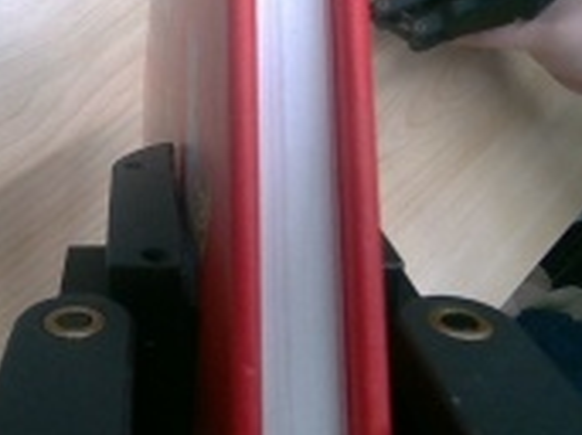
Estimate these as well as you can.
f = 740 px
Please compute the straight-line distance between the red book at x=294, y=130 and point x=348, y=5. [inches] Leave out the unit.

0.5

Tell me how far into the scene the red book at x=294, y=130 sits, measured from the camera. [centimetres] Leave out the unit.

7.0

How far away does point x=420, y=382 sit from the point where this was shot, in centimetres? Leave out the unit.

7.3

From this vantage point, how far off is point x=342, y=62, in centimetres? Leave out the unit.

7.1

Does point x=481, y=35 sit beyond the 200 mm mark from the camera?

Yes.

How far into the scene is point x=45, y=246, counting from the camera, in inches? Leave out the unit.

12.6

